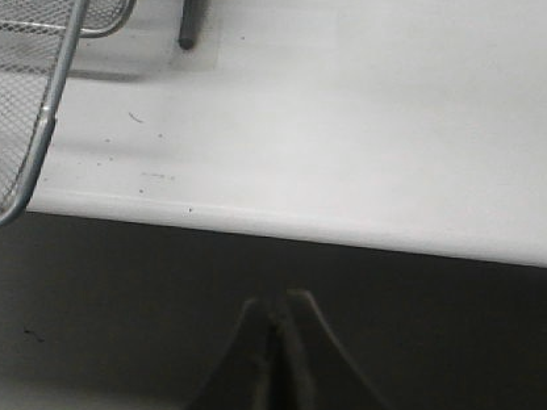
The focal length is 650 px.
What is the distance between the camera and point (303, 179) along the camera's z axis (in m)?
0.377

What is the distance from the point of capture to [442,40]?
1.337 ft

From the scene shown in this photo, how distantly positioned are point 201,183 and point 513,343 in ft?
2.497

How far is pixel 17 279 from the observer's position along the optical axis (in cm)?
110.3

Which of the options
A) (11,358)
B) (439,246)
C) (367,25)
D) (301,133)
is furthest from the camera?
(11,358)

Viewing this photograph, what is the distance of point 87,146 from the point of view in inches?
15.35

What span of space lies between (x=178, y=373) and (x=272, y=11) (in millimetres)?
743

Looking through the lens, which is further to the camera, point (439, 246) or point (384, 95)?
point (384, 95)

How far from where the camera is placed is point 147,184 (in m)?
0.379

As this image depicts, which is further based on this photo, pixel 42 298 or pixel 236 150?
pixel 42 298

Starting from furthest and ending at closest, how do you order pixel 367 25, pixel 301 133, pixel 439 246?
pixel 367 25 → pixel 301 133 → pixel 439 246

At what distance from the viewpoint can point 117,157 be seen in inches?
15.21

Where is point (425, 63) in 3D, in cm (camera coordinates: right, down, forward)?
(9.5, -8.8, 40.2)

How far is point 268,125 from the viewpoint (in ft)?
1.280

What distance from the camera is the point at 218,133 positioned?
390 mm

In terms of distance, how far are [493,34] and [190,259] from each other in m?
0.713

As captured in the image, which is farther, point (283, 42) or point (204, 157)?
point (283, 42)

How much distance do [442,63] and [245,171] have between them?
142 millimetres

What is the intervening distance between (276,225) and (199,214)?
45mm

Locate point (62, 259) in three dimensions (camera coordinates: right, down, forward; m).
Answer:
(-0.356, 0.091, 1.101)

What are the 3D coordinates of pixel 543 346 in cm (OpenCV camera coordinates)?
(40.1, 20.9, 98.2)

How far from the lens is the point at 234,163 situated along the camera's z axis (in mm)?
382

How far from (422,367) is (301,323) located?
0.940 metres
